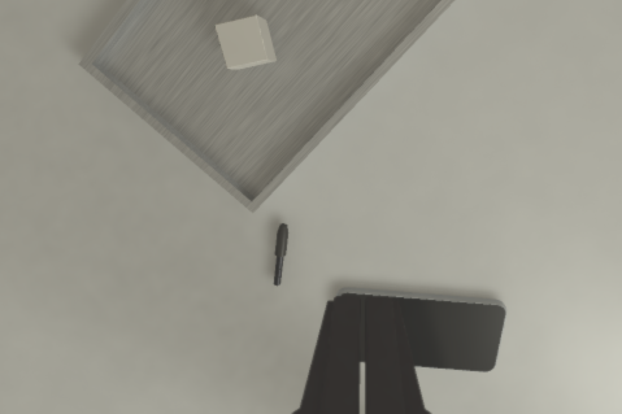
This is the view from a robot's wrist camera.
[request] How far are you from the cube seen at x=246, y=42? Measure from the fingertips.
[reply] Close to 0.234 meters.
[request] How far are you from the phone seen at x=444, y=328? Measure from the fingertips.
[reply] Close to 0.293 meters.
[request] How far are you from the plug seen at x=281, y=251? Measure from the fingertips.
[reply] Close to 0.255 meters.
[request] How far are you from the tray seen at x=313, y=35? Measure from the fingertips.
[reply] Close to 0.253 meters.
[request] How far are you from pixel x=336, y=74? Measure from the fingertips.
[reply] Close to 0.242 meters.
